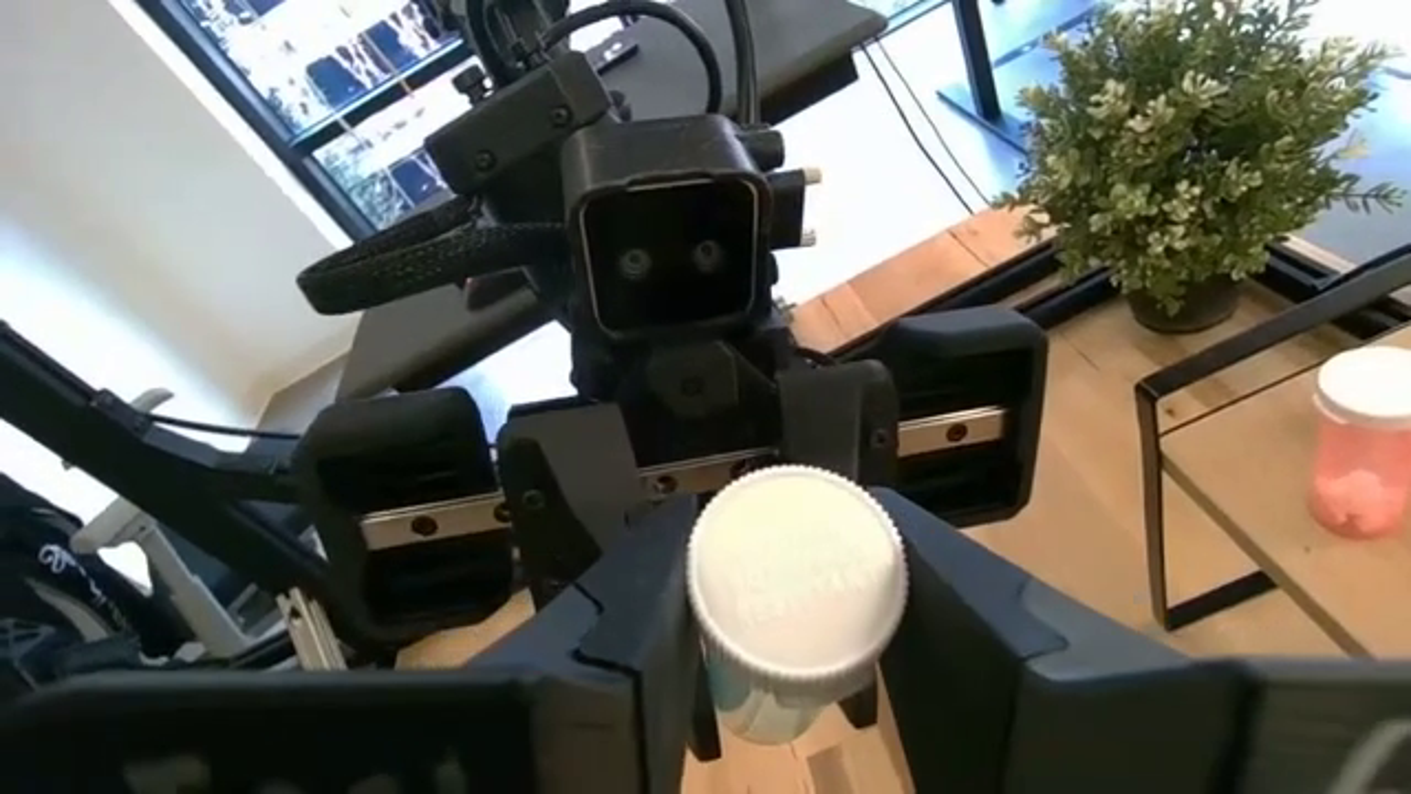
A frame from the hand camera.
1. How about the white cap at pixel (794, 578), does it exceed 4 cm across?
No
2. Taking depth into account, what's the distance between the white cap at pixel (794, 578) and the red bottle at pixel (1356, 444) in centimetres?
20.7 cm
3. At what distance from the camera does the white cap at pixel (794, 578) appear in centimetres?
8.4 cm
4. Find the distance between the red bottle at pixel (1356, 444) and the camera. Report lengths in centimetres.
19.9 cm
